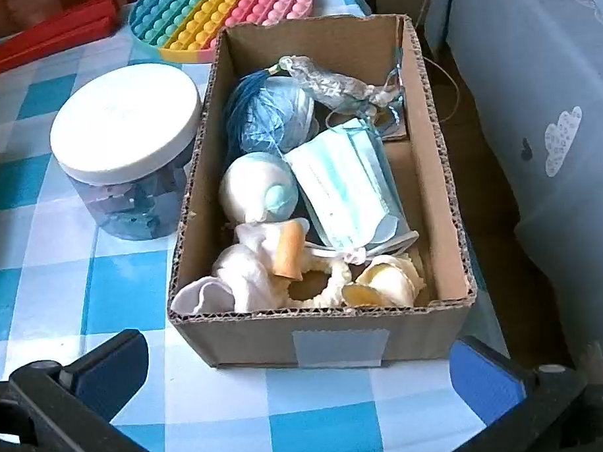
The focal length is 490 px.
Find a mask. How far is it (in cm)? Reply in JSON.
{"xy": [341, 169], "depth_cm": 28.5}
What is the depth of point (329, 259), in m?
0.27
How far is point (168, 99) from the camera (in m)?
0.29
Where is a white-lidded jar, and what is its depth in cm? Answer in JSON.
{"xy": [121, 136], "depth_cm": 27.5}
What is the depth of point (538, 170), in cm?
75.1
